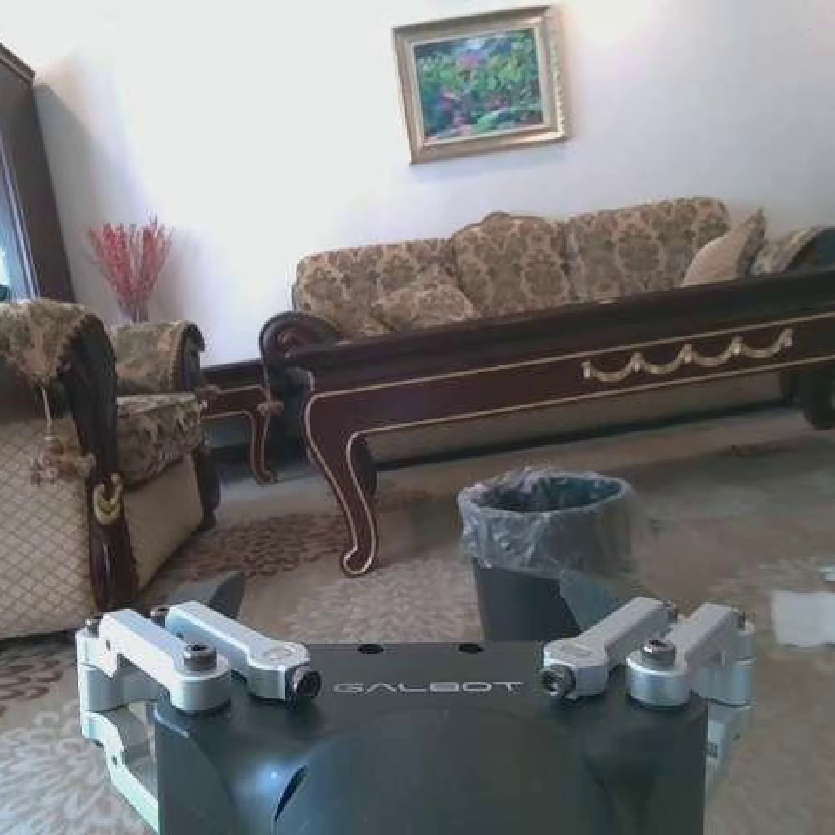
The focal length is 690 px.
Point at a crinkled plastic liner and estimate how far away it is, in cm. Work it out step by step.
Pixel: (534, 521)
Edge pixels: (463, 523), (644, 523)
Size in pixels = 644 − 463 = 181 px
Real size ≈ 23.3 cm
Distance from the camera = focal length × real size / size in pixels = 690 × 23.3 / 181 = 88.8 cm
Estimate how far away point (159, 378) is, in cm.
195.3
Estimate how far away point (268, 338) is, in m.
2.589
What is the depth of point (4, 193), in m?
3.010
